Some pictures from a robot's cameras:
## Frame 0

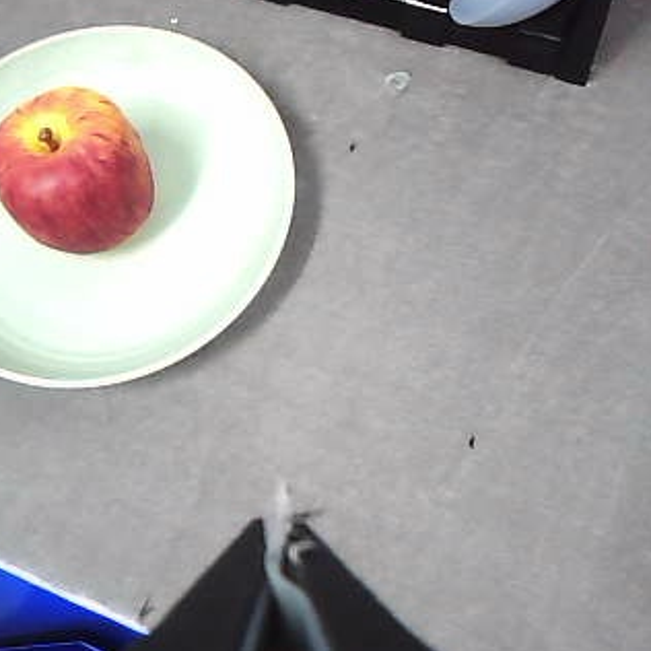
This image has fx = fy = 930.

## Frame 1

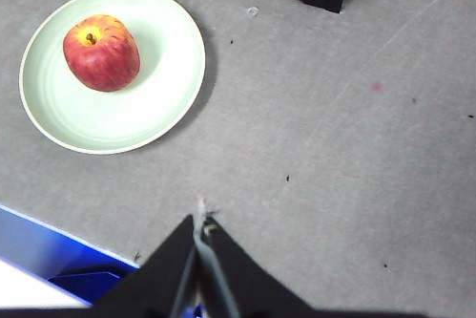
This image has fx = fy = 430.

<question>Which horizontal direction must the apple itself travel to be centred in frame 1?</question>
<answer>Right</answer>
